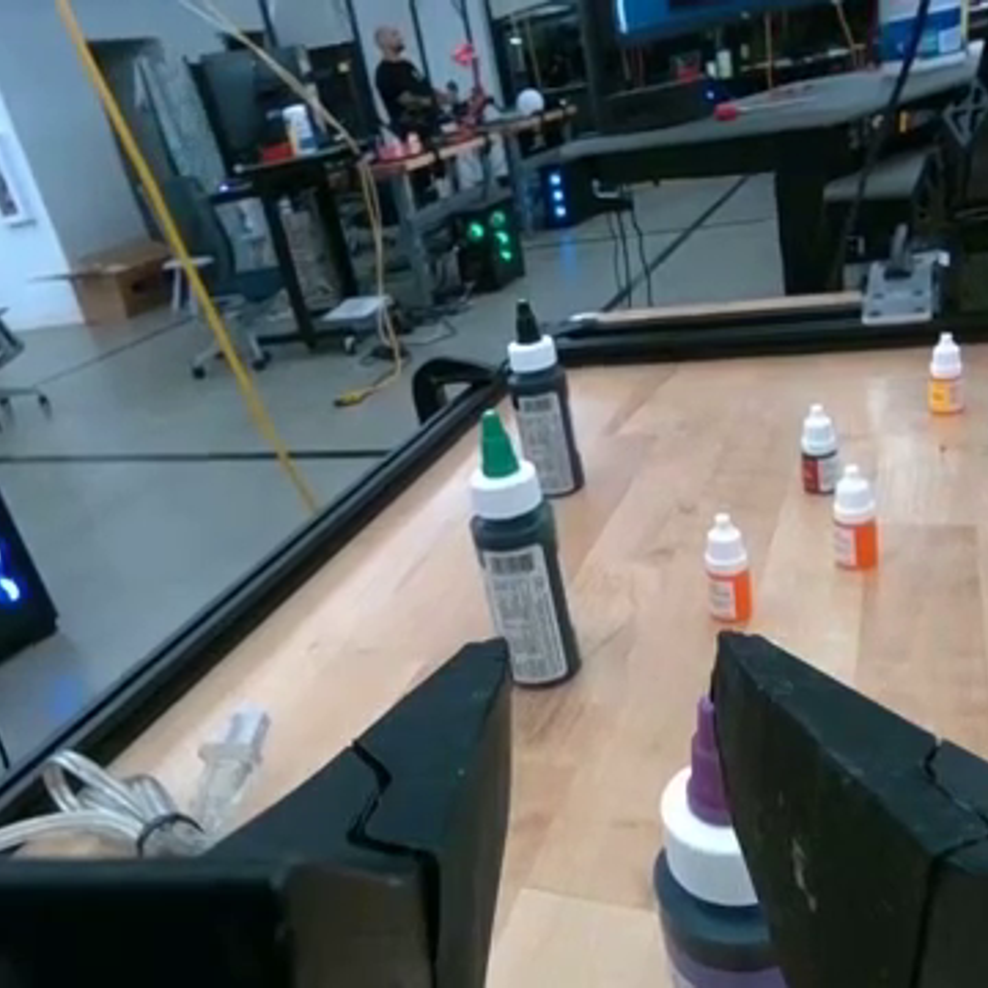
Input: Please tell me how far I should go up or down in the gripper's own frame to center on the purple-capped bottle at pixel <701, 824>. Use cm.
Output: 9.1 centimetres down
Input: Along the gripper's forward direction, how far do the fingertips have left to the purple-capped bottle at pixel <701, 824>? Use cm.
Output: 7.8 centimetres
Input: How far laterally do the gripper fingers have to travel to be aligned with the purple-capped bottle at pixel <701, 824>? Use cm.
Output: 3.3 centimetres right
